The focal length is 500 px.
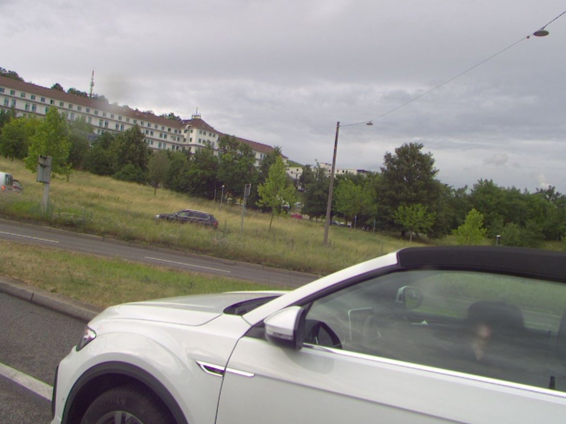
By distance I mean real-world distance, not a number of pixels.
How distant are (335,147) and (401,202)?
116ft

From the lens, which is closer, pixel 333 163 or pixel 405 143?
pixel 333 163

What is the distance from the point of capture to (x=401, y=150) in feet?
263

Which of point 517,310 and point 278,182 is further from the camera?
point 278,182

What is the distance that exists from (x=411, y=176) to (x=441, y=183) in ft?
17.9

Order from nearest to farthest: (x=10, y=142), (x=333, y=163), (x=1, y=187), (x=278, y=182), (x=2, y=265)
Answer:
(x=2, y=265) → (x=1, y=187) → (x=333, y=163) → (x=278, y=182) → (x=10, y=142)

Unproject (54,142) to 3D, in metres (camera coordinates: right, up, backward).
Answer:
(-20.52, 6.05, -44.34)

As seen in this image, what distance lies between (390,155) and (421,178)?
5.76 m

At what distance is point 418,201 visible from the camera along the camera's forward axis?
7686 centimetres

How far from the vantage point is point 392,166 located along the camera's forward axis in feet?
256

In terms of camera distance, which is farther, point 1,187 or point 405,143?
point 405,143

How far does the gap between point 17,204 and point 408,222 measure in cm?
5540

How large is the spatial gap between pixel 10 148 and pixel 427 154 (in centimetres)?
6375

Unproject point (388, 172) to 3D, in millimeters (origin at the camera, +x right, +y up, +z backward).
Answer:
(16335, 5805, -78243)

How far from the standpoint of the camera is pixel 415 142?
258 ft

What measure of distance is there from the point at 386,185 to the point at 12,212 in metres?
62.4

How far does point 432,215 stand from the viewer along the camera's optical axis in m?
70.2

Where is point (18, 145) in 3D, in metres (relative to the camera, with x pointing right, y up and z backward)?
(-39.72, 9.52, -73.77)

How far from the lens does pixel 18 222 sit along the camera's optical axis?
66.7 ft

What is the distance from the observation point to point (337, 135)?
43573mm

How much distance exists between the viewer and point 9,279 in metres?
7.64

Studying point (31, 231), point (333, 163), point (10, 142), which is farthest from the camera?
point (10, 142)

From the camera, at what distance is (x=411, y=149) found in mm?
78360
